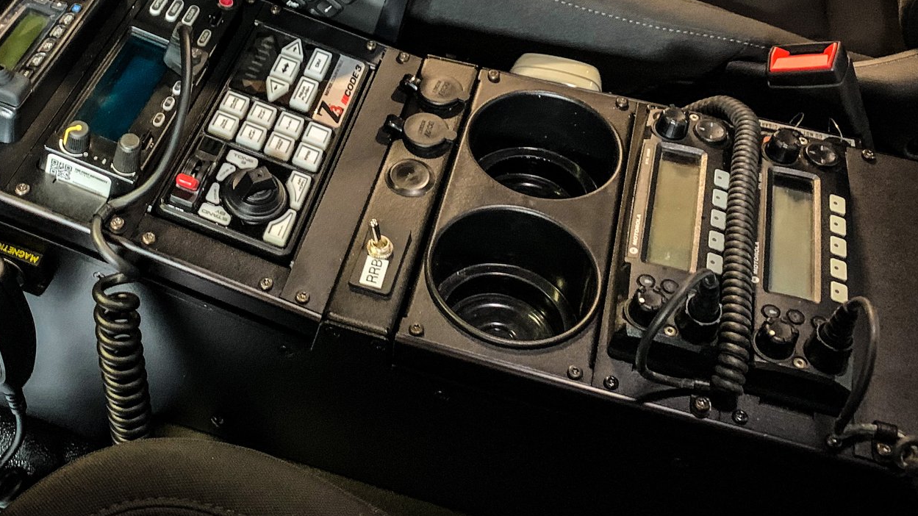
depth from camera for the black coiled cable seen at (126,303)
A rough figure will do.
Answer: ~74 cm.
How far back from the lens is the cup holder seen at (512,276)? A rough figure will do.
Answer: ~80 cm.
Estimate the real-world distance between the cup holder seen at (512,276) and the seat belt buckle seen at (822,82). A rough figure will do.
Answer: ~21 cm.
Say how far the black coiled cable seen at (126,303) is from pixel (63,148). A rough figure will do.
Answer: ~9 cm.
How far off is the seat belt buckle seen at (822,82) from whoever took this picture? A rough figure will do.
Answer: ~82 cm.
